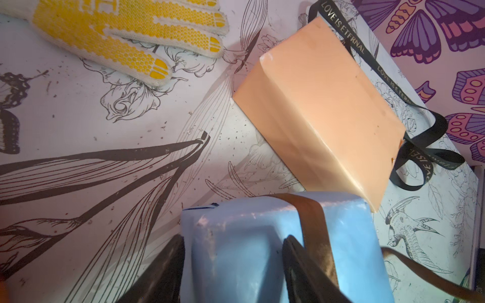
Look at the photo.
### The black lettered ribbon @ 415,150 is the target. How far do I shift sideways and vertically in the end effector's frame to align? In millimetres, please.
Move the gripper 311 mm to the right and 46 mm down.

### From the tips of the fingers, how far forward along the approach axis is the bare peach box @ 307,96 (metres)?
Approximately 0.097 m.

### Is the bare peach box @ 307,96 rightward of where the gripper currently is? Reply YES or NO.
YES

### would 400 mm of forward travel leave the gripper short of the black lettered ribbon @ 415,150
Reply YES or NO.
NO

